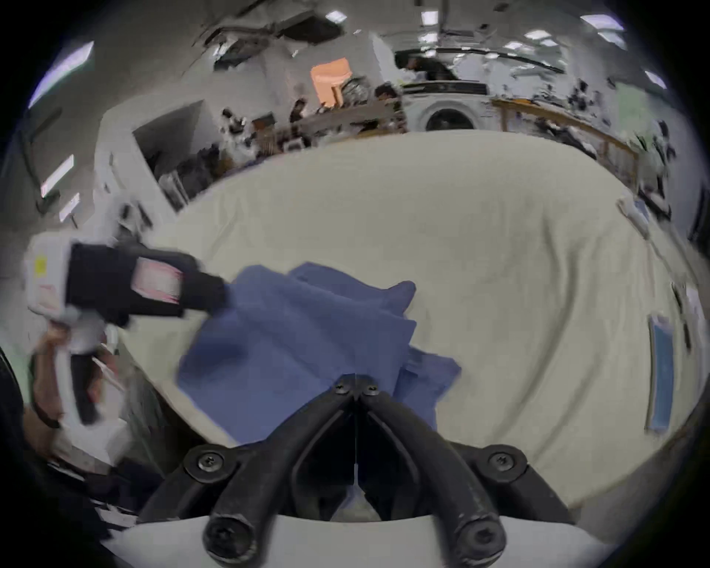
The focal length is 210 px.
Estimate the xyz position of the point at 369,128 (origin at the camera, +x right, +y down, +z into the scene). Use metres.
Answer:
(0.156, -1.651, 1.832)

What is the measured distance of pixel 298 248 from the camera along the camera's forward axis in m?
0.302

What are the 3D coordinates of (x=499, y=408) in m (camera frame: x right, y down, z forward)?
(0.111, 0.095, 0.117)

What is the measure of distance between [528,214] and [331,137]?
2163 millimetres

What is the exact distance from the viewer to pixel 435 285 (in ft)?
0.674

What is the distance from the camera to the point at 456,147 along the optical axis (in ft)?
1.671

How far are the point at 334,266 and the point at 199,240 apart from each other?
1.424 ft

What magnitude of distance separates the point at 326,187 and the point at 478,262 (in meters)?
0.366

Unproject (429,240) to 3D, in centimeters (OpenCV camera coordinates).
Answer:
(9.4, -5.6, 25.1)

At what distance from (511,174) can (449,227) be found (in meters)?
0.284

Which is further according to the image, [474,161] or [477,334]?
[474,161]

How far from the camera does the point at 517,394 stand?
4.65 inches

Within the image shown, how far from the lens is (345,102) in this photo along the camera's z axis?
1286 millimetres

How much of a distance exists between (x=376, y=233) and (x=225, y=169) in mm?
5200

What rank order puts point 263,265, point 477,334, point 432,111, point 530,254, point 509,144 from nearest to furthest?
point 477,334, point 530,254, point 263,265, point 509,144, point 432,111

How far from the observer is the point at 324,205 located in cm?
37.8

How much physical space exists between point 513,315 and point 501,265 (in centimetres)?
6.5

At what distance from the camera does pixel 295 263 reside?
27.8 centimetres

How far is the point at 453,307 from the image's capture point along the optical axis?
185 mm

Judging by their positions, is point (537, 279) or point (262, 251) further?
point (262, 251)

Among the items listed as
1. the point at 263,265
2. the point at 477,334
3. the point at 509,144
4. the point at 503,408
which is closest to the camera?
the point at 503,408

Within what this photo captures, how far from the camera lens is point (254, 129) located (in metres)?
3.895
